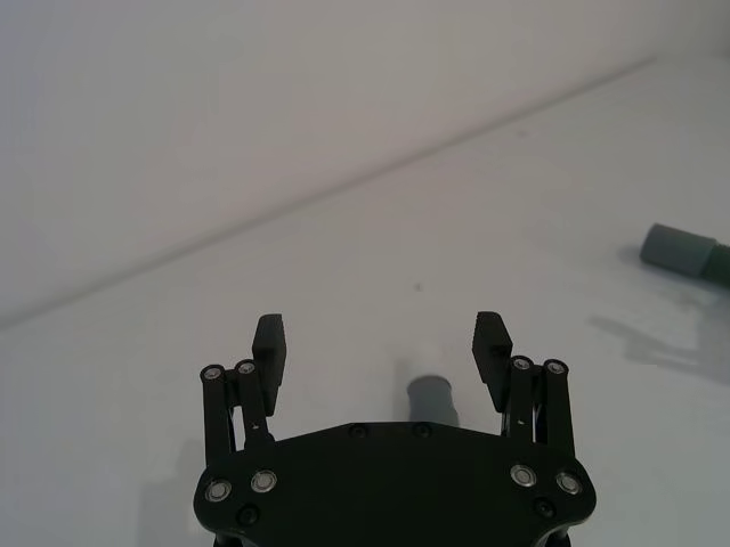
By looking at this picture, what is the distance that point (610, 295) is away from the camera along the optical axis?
1.062ft

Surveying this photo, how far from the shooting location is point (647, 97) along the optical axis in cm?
58.5

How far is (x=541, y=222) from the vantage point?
39.4 cm

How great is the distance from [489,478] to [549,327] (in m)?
0.23

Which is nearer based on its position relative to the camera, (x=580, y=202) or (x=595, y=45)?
(x=580, y=202)

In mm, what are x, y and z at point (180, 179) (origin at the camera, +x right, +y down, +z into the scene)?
(-158, -83, 385)

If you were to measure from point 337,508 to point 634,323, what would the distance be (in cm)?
28.4

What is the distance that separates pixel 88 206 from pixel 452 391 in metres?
0.31

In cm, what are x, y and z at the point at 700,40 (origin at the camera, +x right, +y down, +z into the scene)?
(54.5, -38.0, 72.0)

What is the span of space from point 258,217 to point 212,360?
17.8 cm

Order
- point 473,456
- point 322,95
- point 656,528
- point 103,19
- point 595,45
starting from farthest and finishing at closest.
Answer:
point 595,45, point 322,95, point 103,19, point 656,528, point 473,456

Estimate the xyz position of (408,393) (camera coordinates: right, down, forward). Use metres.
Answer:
(0.028, 0.073, 0.275)

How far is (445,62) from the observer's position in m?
0.47

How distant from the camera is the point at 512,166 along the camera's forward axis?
0.47 metres

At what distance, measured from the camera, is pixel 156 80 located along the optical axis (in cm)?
33.2

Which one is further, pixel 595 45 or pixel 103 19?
pixel 595 45

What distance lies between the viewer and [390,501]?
0.10 metres

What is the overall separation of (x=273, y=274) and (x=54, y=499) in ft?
0.67

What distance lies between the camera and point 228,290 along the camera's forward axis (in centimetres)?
37.0

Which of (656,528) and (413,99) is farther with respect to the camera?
(413,99)

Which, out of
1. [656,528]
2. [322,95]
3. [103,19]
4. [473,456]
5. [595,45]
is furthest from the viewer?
[595,45]

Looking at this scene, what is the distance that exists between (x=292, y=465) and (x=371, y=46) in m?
0.40

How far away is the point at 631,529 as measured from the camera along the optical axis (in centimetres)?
21.2
